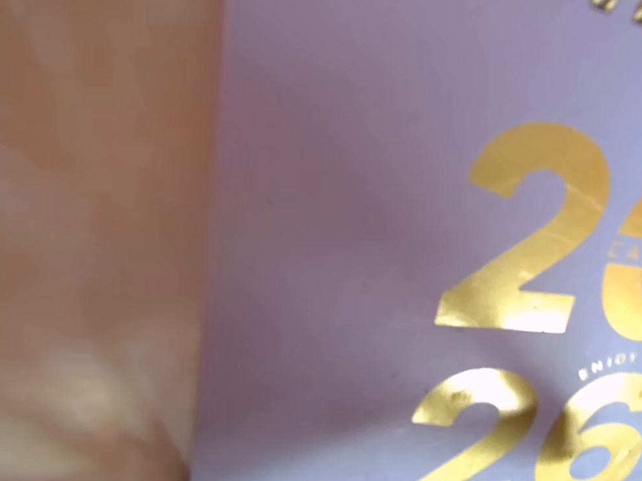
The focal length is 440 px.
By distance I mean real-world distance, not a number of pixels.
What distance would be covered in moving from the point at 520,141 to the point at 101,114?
6.9cm

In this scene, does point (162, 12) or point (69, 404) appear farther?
point (69, 404)

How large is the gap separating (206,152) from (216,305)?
0.085 feet

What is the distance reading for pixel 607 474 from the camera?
0.111 m

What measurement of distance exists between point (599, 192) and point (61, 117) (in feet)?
0.306

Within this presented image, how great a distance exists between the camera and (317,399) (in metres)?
0.092

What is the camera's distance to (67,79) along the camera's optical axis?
0.244 feet

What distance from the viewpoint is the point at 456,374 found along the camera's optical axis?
94mm

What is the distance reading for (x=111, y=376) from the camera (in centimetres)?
9.2

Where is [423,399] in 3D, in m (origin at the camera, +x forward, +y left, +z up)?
(0.095, -0.024, -0.034)

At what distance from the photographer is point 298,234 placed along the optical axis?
8.2 cm

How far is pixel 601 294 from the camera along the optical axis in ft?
0.286

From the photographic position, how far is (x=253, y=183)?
7.8 cm

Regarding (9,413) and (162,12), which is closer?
(162,12)

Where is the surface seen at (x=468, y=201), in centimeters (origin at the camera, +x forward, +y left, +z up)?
(8.0, -2.8, 0.7)

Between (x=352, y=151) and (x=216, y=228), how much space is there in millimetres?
27

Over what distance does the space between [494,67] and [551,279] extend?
0.043m

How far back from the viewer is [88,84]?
0.075 metres

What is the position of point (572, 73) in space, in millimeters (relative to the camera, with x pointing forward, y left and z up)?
(70, -43, 27)

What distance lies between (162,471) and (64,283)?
0.145 ft
